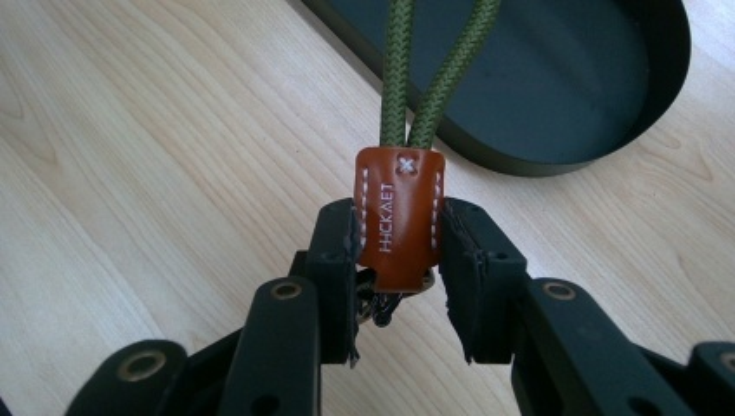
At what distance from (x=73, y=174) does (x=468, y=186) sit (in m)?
0.24

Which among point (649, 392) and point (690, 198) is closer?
point (649, 392)

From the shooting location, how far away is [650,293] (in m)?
0.21

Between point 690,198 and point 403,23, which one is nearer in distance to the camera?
point 403,23

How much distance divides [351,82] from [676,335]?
0.24 meters

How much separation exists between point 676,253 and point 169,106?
316 millimetres

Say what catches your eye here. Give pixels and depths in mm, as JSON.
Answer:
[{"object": "brown leather tag", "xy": [397, 217], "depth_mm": 86}]

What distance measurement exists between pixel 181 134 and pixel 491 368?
0.23m

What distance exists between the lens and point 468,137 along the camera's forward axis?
0.20 metres

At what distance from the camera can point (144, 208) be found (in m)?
0.23

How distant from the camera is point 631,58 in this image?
233 millimetres

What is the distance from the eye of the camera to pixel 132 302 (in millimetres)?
216

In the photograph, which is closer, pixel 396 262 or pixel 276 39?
pixel 396 262

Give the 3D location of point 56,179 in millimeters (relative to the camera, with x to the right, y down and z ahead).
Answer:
(-191, -17, 230)

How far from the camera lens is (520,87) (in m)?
0.23

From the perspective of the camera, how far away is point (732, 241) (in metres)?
0.21

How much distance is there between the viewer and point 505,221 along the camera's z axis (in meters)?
0.22

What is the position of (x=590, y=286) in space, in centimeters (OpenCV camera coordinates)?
(12.5, 4.5, 21.0)
